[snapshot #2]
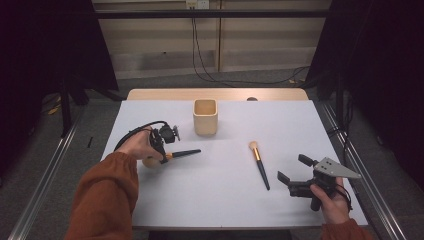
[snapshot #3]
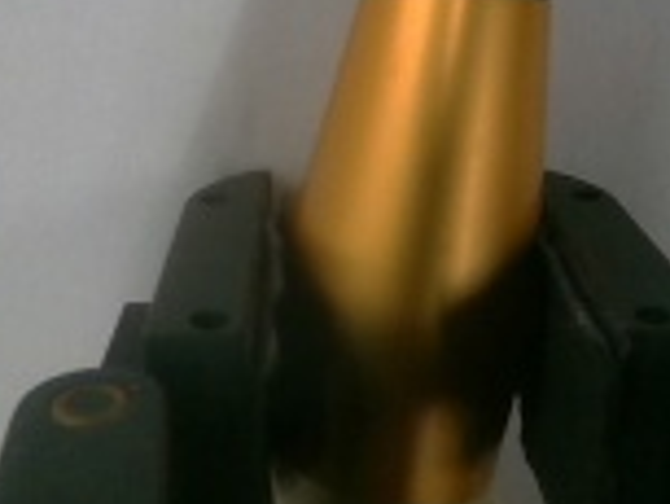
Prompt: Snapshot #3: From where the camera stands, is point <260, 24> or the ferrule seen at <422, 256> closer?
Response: The ferrule seen at <422, 256>

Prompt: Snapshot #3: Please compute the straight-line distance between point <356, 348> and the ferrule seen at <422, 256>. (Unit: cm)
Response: 0.9 cm

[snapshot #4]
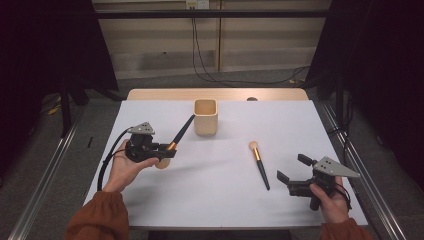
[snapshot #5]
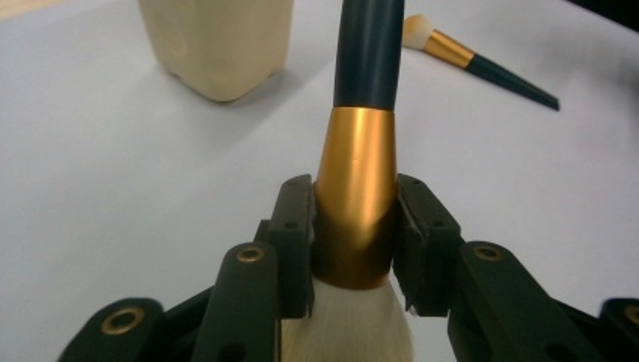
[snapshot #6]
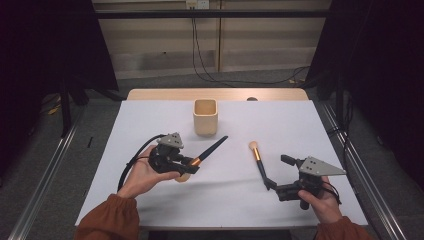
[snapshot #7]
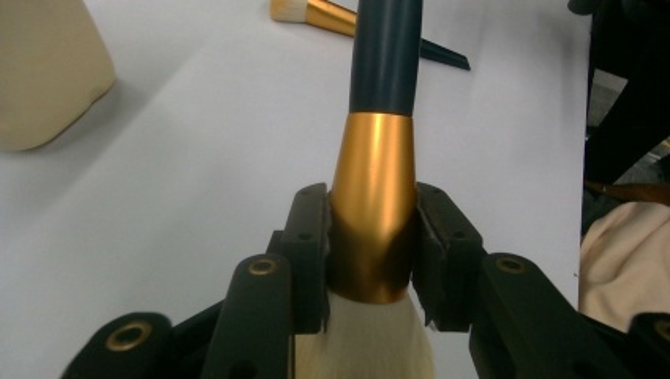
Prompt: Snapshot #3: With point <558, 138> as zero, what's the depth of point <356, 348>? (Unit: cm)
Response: -2.8 cm

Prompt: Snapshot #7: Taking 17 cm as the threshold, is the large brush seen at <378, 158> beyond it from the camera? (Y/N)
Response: N

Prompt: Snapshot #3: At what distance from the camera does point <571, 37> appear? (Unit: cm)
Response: 10.0 cm

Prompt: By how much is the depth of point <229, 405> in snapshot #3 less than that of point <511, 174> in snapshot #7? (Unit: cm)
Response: 17.4 cm

